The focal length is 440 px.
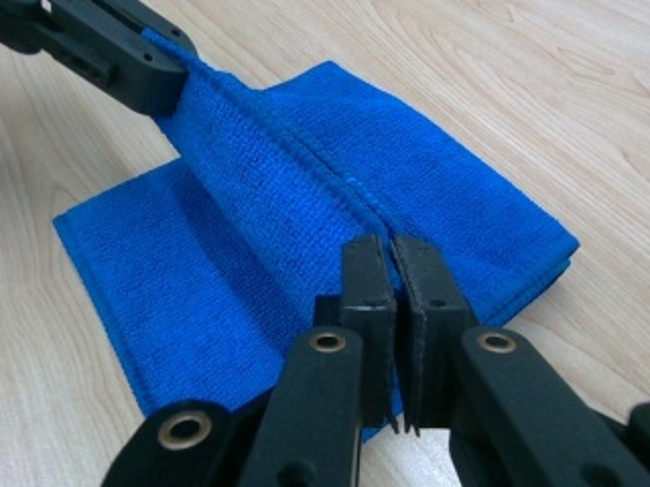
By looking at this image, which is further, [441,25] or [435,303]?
[441,25]

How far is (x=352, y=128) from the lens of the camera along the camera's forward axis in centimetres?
20.7

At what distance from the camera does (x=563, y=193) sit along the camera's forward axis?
19.7 centimetres

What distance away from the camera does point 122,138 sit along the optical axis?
0.24 metres

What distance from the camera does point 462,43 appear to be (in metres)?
0.27

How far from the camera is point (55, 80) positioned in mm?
274

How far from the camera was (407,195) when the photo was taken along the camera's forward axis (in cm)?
18.1

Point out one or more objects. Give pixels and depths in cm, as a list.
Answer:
- cloth (222, 274): 17.4 cm

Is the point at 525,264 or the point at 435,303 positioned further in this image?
the point at 525,264

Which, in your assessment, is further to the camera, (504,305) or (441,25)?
(441,25)

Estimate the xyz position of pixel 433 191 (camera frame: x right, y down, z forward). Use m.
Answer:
(0.045, -0.022, 0.182)

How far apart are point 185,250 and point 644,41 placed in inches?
11.55

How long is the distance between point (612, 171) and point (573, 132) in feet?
0.10

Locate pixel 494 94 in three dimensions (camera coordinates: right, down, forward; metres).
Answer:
(0.094, -0.083, 0.240)

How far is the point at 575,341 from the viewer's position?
15.7 cm

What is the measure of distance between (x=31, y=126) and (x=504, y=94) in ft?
0.86

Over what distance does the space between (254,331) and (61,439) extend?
0.240 feet

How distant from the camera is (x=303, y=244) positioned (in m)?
0.11
